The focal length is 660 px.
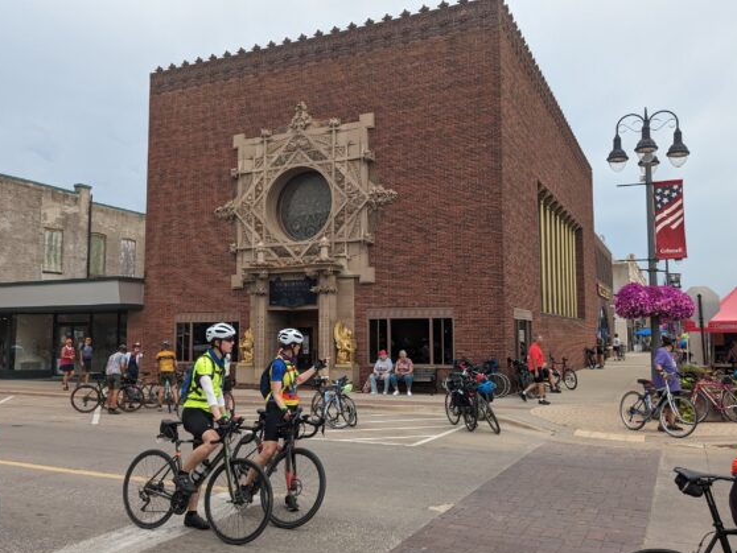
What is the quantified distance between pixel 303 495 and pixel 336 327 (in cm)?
1462

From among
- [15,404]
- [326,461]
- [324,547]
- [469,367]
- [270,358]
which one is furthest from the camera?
[270,358]

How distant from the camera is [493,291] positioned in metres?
19.2

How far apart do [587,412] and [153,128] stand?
19.2 metres

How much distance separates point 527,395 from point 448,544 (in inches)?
537

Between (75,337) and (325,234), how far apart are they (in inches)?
516

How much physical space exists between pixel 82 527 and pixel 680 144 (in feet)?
44.4

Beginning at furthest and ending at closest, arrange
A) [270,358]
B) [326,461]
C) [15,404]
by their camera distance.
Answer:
[270,358], [15,404], [326,461]

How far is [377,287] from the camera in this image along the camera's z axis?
68.2 feet

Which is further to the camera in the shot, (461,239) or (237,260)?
(237,260)

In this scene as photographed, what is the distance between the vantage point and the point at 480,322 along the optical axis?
1934 cm

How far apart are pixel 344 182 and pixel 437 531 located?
1662 cm

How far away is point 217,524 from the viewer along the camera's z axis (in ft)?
18.8

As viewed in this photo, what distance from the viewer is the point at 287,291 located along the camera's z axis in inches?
867

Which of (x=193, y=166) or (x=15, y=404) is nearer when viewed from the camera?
(x=15, y=404)

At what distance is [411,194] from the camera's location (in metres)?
20.4

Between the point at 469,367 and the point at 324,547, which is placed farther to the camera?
the point at 469,367

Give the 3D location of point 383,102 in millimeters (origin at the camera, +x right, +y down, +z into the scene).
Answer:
(485, -5573, 21168)

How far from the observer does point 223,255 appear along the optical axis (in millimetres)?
23666

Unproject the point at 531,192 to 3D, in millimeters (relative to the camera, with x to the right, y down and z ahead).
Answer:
(5789, -3002, 23536)

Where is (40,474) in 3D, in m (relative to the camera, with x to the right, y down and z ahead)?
(-4.14, 2.50, 8.35)

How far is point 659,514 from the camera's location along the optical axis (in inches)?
260

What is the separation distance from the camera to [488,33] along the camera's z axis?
65.1ft
